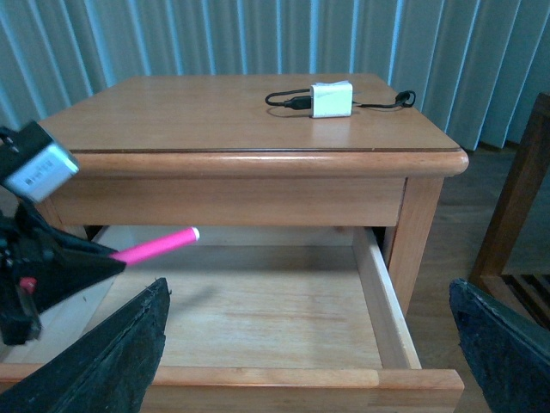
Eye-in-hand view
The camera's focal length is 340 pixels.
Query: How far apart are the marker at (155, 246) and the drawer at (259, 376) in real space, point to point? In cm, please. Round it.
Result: about 15 centimetres
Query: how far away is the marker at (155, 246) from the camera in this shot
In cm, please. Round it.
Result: about 32 centimetres
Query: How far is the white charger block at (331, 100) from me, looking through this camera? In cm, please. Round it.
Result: about 40 centimetres
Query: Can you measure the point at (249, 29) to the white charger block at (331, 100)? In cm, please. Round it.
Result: about 103 centimetres
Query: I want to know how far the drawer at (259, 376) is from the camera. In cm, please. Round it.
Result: about 23 centimetres
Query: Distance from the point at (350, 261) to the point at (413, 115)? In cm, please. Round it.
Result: about 21 centimetres
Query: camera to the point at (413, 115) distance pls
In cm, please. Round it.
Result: about 41 centimetres
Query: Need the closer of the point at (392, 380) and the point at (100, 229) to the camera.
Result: the point at (392, 380)
